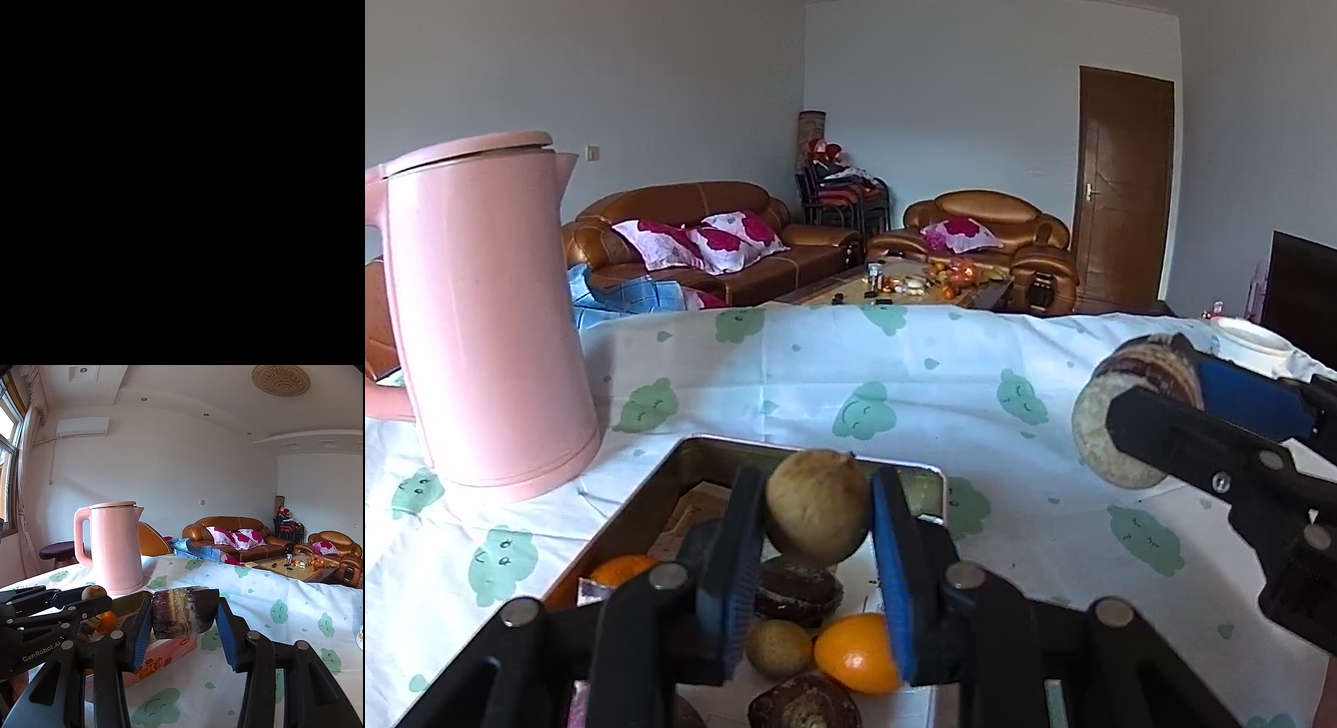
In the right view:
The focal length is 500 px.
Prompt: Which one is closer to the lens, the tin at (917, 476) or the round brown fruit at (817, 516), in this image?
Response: The round brown fruit.

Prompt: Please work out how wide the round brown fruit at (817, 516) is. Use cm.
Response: Around 2 cm.

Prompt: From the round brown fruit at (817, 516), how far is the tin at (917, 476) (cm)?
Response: Around 16 cm.

